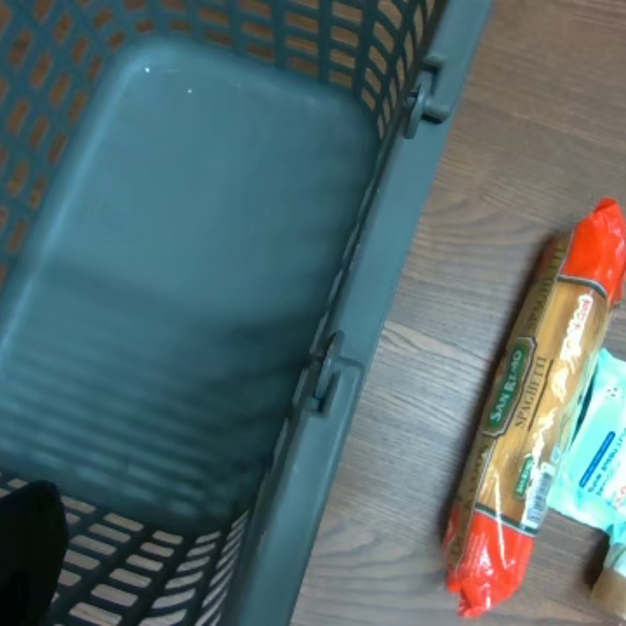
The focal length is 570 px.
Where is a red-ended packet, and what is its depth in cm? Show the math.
Location: (546, 366)
Endpoints: (491, 391), (574, 420)
Apparent span = sqrt((574 - 491)^2 + (420 - 391)^2) = 88 px
True span: about 6.3 cm
Distance from the camera = focal length * true span / apparent span = 570 * 6.3 / 88 = 40.8 cm
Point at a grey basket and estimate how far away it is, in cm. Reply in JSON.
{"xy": [113, 179], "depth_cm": 44.4}
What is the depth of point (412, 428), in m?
0.450
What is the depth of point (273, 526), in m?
0.172
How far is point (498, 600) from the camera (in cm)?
38.7
